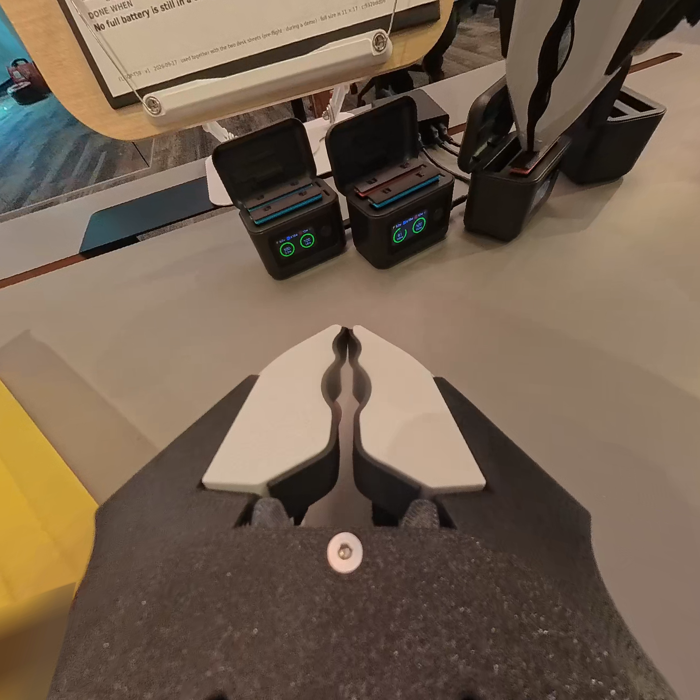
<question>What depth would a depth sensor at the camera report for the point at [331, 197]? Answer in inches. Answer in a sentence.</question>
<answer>The image puts the point at [331, 197] at a depth of 8.9 inches.</answer>
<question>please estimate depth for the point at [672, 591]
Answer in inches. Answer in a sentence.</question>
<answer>The point at [672, 591] has a depth from the camera of 4.6 inches.</answer>
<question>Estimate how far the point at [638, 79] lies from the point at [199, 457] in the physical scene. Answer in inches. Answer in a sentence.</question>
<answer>The direct distance between the point at [199, 457] and the point at [638, 79] works out to 23.8 inches.</answer>
